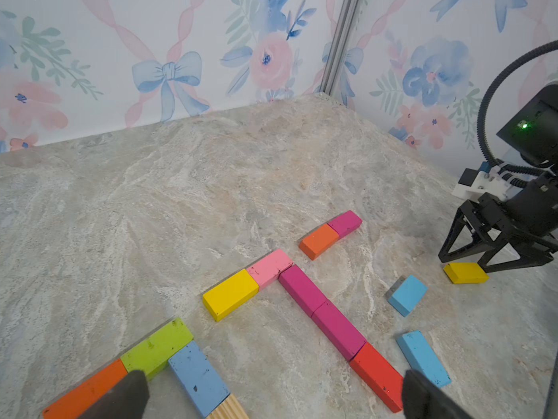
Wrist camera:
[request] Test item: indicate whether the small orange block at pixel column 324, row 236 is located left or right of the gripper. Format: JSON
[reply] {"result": "right"}
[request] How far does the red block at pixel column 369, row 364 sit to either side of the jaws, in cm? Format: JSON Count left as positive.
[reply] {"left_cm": -10.1}
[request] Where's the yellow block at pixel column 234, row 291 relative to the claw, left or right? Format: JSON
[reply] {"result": "left"}
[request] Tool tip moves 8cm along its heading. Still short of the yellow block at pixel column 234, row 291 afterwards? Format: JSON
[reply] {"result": true}
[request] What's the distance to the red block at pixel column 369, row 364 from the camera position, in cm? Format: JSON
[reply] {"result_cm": 28.5}
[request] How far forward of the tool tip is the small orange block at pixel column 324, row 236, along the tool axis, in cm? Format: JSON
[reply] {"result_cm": 28.8}
